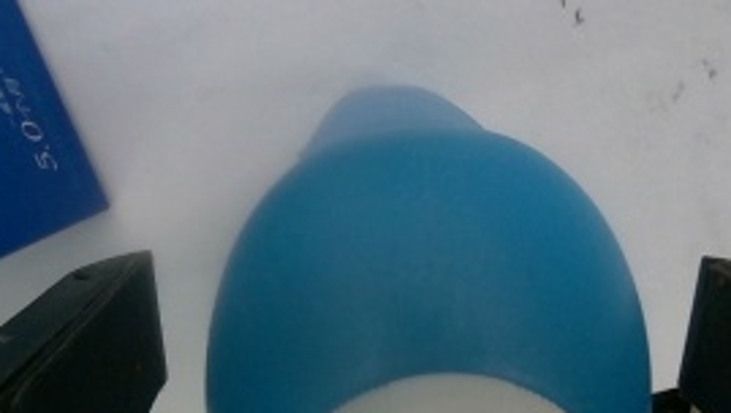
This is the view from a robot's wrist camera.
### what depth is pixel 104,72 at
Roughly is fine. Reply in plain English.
The scene depth at pixel 104,72 is 21 cm.

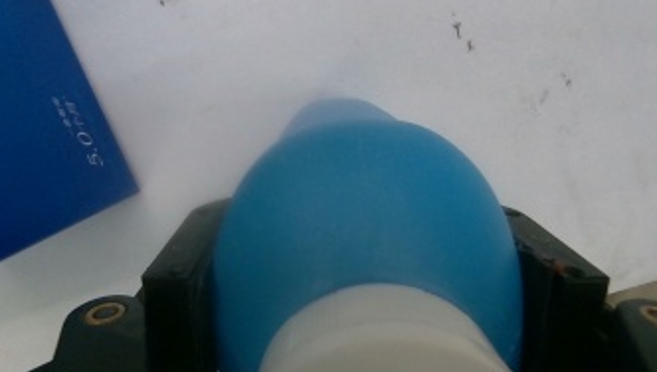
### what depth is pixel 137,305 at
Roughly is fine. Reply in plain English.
The scene depth at pixel 137,305 is 7 cm.

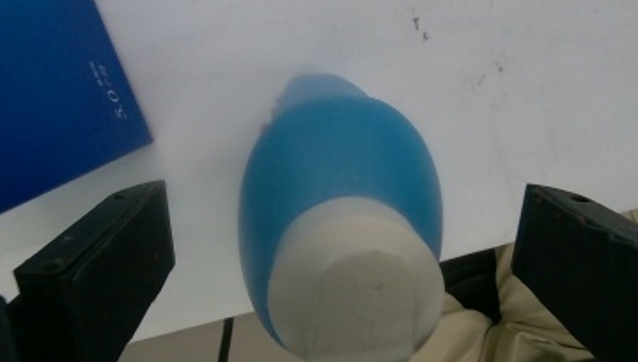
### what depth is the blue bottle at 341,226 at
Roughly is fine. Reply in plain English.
The scene depth at the blue bottle at 341,226 is 7 cm.

